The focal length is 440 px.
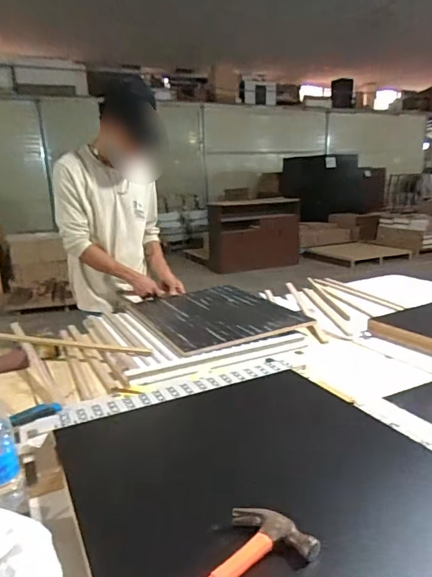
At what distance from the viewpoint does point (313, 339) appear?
1297mm

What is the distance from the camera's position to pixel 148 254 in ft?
6.146

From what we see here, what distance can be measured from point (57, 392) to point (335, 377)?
0.659 metres

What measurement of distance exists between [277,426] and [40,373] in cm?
65.3

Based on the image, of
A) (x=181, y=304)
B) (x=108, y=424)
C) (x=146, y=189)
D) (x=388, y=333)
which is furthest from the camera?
(x=146, y=189)

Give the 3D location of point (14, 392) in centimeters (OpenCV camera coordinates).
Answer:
(-48.4, 25.0, 105.2)

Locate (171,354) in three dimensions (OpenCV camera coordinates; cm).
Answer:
(-11.9, 17.9, 117.1)

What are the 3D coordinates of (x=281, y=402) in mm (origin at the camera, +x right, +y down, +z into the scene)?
(128, 225, 857)

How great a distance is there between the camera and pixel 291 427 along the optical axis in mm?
798

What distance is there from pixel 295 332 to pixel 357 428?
55.0 centimetres

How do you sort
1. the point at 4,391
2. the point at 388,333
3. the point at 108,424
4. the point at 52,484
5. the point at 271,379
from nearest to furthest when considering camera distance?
the point at 52,484 < the point at 108,424 < the point at 271,379 < the point at 4,391 < the point at 388,333

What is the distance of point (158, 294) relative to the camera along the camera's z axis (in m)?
1.720

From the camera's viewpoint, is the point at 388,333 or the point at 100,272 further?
the point at 100,272

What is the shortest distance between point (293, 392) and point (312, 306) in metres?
0.737

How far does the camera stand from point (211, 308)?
1510 millimetres

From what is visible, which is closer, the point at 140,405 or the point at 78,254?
the point at 140,405

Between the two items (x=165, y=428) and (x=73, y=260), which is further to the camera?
(x=73, y=260)

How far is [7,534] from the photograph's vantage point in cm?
51.8

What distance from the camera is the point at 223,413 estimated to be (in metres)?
0.833

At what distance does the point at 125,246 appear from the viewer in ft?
5.864

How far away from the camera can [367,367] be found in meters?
1.118

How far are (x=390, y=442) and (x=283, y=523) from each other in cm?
30.6

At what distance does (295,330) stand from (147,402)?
1.960ft
